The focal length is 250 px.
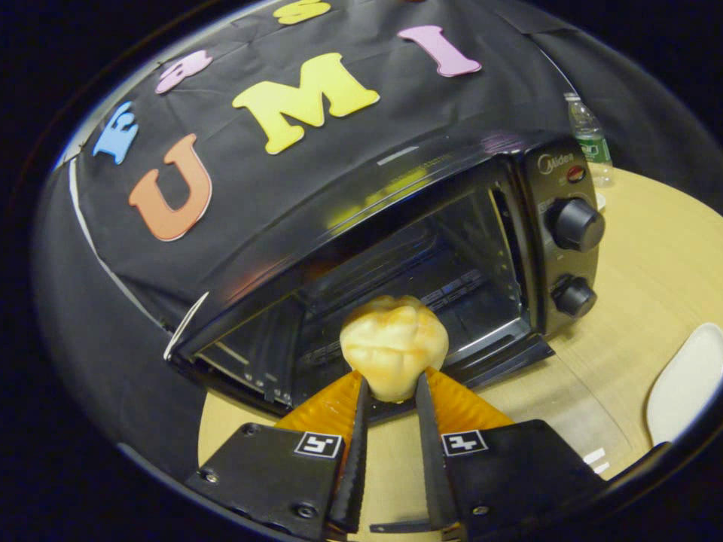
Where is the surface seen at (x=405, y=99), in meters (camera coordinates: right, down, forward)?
(0.103, -0.547, 0.508)

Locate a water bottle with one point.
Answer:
(587, 139)

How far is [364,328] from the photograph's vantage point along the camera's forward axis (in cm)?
14.3

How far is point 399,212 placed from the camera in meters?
0.108

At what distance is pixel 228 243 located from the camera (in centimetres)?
60.6

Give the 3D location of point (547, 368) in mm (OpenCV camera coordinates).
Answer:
(166, 102, 155)

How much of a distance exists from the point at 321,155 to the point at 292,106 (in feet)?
0.700

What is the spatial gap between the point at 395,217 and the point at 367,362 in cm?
9.0

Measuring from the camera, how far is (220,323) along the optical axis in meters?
0.139

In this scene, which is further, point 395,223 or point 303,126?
point 303,126

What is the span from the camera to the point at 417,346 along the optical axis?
132mm

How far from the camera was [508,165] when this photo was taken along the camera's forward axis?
97 mm

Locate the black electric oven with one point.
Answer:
(388, 248)

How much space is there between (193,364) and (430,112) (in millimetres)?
763

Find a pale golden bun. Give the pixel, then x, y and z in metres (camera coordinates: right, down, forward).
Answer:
(394, 344), at (0.018, 0.048, 0.133)

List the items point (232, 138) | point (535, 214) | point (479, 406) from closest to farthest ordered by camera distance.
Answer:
point (479, 406), point (535, 214), point (232, 138)

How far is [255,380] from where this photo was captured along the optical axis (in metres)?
0.188

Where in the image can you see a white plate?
(686, 380)

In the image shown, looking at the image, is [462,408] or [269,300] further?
[269,300]

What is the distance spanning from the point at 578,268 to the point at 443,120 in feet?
2.030

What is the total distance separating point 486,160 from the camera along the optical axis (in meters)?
0.099
